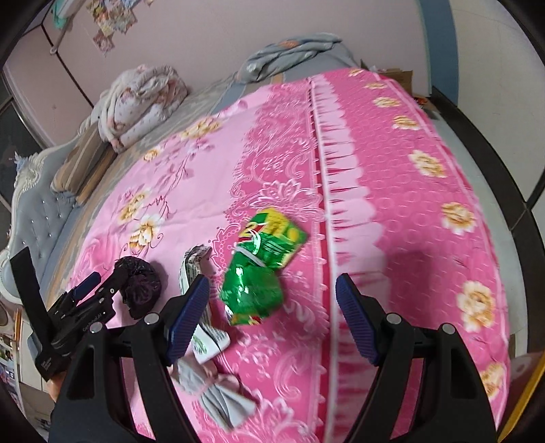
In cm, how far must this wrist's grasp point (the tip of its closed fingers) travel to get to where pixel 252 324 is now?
6.9

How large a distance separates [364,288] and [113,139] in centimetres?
165.5

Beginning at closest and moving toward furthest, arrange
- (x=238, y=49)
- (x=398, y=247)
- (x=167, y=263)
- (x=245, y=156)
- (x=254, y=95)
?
1. (x=398, y=247)
2. (x=167, y=263)
3. (x=245, y=156)
4. (x=254, y=95)
5. (x=238, y=49)

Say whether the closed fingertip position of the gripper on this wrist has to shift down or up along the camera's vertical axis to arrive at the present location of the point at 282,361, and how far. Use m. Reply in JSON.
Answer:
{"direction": "down", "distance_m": 0.077}

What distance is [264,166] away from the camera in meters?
0.293

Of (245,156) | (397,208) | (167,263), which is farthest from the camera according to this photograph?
(245,156)

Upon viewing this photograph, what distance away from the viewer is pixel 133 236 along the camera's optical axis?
33.5 cm

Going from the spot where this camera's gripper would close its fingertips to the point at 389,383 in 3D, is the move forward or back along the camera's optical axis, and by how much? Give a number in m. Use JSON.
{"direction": "back", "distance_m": 0.088}

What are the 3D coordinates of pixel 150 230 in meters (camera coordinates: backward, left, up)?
(-0.318, 0.214, -0.016)

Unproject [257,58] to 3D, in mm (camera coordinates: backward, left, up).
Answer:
(-733, 76, 731)

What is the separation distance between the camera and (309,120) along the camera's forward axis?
322mm

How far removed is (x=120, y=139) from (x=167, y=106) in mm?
424

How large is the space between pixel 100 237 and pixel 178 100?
1.268m

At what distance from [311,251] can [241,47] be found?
1.508m

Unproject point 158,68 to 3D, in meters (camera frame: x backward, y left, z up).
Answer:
(-1.025, 0.828, 1.094)

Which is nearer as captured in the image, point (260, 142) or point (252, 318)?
point (252, 318)

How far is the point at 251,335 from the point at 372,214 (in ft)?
0.523

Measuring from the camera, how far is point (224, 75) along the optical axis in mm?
1250

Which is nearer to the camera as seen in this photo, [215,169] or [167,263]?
[167,263]

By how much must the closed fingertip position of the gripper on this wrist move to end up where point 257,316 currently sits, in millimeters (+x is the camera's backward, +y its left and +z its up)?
(-30, 15, -42)

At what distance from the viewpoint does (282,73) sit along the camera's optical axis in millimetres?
750

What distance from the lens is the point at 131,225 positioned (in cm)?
36.4

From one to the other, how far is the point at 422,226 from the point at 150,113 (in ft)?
4.734

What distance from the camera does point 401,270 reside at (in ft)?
0.486

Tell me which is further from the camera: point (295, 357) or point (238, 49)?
point (238, 49)

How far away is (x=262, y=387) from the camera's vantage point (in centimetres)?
13.1

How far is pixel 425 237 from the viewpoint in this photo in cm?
15.3
